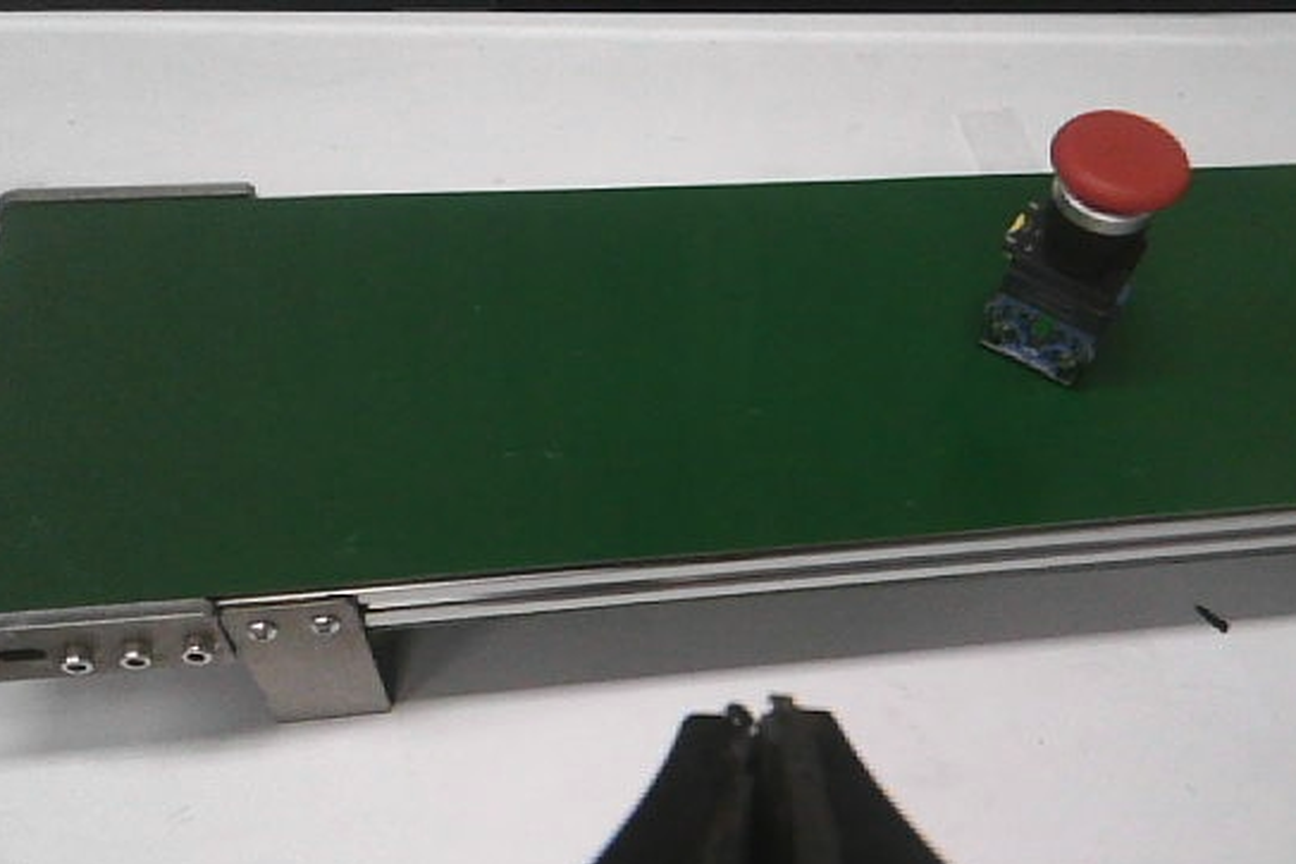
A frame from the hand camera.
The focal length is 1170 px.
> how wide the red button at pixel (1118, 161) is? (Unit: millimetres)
36
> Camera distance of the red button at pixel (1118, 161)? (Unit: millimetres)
313
